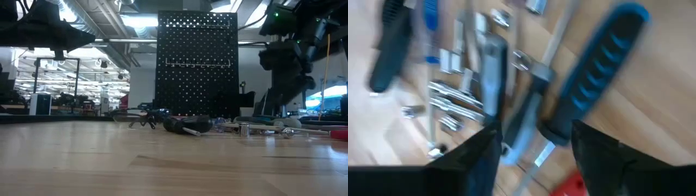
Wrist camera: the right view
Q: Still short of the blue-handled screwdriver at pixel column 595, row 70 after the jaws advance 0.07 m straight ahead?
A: no
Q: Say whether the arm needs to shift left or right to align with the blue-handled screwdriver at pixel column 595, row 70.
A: right
